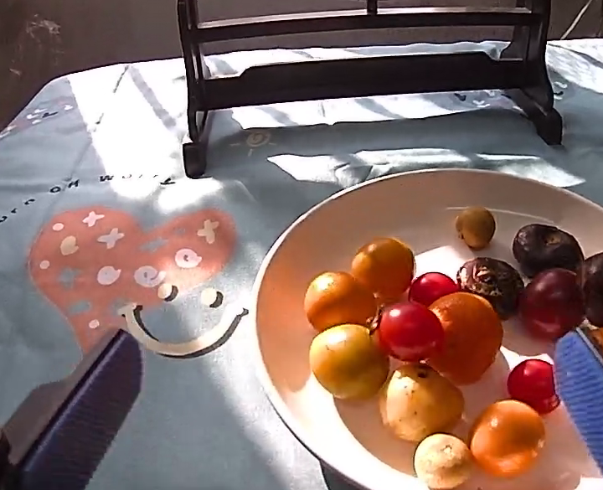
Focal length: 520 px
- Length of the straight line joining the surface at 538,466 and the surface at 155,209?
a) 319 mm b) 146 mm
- a) 319 mm
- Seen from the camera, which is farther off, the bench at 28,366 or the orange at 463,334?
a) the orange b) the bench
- b) the bench
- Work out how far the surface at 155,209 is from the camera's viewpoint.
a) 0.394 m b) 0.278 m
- a) 0.394 m
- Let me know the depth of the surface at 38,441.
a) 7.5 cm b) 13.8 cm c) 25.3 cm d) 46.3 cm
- a) 7.5 cm
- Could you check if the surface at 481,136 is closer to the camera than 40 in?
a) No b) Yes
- b) Yes
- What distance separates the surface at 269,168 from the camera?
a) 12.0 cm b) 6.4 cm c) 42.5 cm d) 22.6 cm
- c) 42.5 cm
